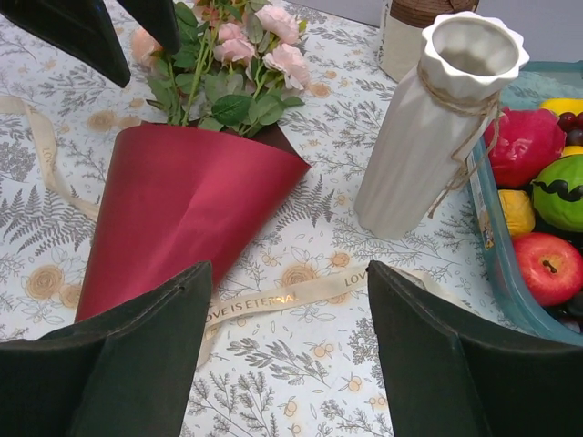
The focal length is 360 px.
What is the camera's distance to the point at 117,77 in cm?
24.9

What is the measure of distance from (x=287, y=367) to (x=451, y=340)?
1.061 ft

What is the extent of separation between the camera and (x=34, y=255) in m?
0.415

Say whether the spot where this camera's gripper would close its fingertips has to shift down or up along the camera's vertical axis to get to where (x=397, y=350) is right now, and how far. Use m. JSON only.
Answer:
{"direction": "down", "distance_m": 0.019}

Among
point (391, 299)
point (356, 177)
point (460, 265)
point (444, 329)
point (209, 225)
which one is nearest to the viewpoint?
point (444, 329)

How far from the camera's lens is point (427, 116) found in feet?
0.857

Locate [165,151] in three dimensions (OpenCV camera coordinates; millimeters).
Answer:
(-127, -71, 358)

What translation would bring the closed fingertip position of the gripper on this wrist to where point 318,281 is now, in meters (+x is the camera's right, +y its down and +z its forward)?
(0.032, 0.048, 0.258)

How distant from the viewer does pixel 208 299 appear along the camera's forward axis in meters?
0.143

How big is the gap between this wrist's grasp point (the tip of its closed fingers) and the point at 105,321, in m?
0.078

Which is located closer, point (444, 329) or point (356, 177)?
point (444, 329)

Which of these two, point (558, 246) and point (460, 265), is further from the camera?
point (460, 265)

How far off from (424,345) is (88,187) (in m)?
0.479

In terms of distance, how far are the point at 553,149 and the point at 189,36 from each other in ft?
1.598

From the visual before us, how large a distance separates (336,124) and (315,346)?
0.305m

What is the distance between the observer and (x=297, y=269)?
16.32 inches

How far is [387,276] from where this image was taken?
123mm

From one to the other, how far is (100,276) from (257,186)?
17.3 centimetres

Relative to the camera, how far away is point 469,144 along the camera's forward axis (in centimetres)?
27.6

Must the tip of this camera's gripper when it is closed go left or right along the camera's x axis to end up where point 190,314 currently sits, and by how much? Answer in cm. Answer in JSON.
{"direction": "left", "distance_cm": 3.2}

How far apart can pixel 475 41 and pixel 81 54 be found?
27.8cm

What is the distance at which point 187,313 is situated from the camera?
0.116 m

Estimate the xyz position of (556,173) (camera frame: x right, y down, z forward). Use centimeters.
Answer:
(27.1, -5.1, 36.3)

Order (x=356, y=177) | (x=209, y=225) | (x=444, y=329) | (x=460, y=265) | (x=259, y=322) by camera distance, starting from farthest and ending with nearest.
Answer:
1. (x=356, y=177)
2. (x=460, y=265)
3. (x=259, y=322)
4. (x=209, y=225)
5. (x=444, y=329)

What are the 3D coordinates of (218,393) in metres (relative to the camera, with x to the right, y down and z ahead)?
(-0.074, 0.171, 0.355)

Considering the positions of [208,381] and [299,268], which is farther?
[299,268]

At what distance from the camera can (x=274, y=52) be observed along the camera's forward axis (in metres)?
0.490
